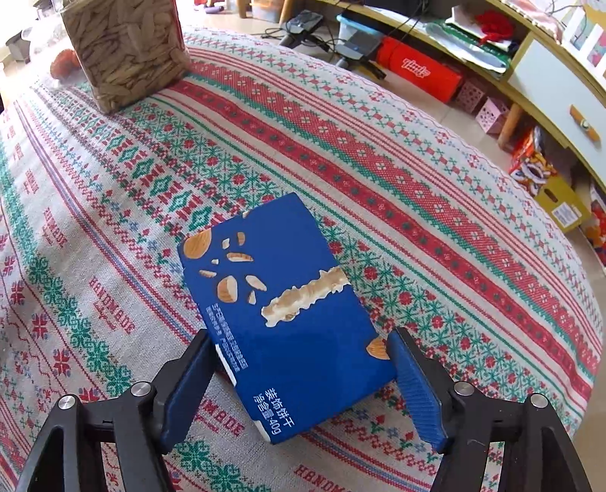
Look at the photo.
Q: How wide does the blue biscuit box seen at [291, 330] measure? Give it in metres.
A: 0.049 metres
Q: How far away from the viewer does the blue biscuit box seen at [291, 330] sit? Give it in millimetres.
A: 81 millimetres
